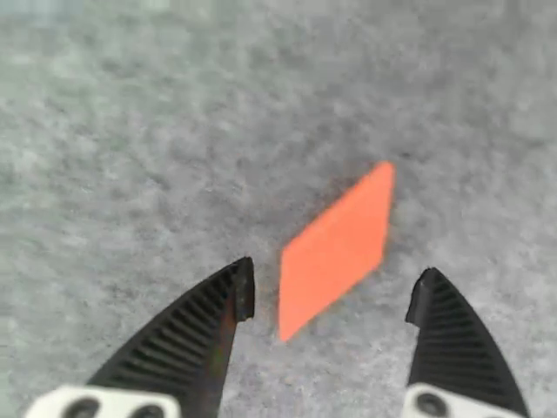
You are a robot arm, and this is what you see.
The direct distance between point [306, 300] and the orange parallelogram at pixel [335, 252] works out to 21 millimeters.
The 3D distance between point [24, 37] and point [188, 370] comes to 107 millimeters.
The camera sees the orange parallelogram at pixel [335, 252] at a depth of 139 millimeters.
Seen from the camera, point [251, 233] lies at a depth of 142 millimeters.
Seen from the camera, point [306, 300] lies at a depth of 144 millimeters.
